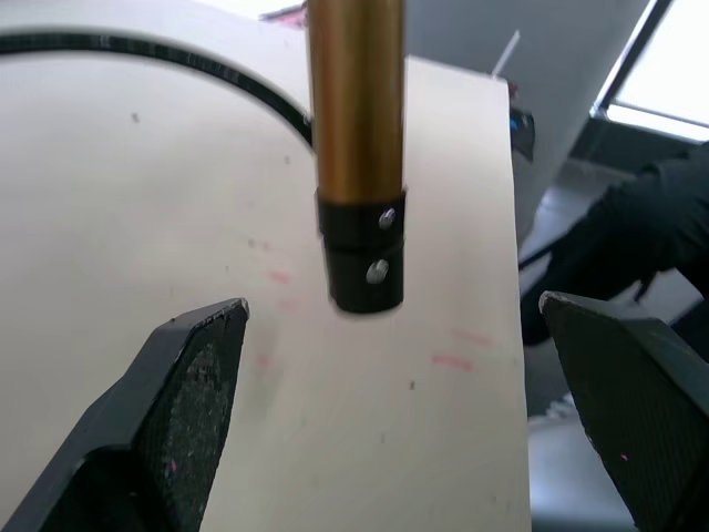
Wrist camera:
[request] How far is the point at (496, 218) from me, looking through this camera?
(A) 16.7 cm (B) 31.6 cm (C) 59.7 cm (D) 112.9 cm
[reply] B
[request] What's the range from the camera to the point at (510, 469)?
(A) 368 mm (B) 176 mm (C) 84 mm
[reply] B
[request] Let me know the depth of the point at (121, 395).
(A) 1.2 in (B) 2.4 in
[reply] B
